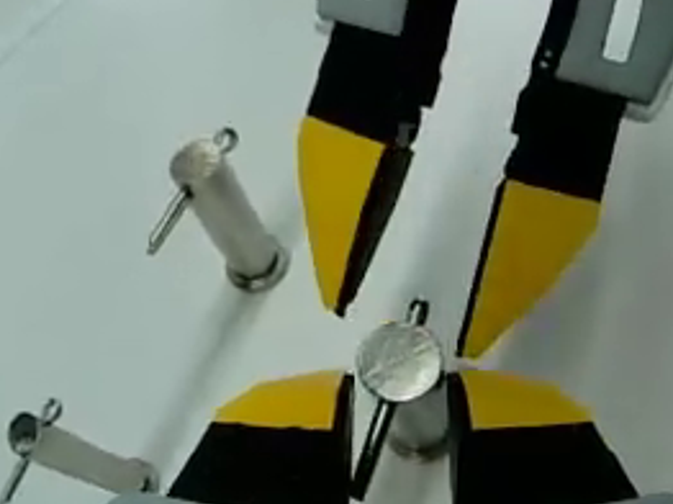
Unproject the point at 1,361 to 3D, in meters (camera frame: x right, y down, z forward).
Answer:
(-0.158, 0.060, 0.221)

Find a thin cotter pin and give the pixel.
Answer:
(366, 438)

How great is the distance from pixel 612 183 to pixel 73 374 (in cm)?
24.3

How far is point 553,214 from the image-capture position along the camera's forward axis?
4.22 inches

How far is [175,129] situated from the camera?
28.5cm

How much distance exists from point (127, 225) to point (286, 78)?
119 mm

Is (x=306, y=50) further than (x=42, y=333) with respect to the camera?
Yes

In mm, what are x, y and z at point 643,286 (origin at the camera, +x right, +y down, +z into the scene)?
(113, 18, 181)

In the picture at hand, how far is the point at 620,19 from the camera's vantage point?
266mm

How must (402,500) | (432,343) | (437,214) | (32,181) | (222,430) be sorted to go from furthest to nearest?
(32,181) → (437,214) → (402,500) → (432,343) → (222,430)

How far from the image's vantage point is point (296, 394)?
106 millimetres

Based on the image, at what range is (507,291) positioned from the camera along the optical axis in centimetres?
11.6

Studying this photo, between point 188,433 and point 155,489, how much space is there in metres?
0.03

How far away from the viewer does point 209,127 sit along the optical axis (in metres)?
0.28

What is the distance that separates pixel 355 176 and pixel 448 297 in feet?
0.31

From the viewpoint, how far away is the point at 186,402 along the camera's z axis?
19.6 centimetres

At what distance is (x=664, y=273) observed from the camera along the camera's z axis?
0.594 feet

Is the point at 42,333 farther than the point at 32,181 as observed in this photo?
No
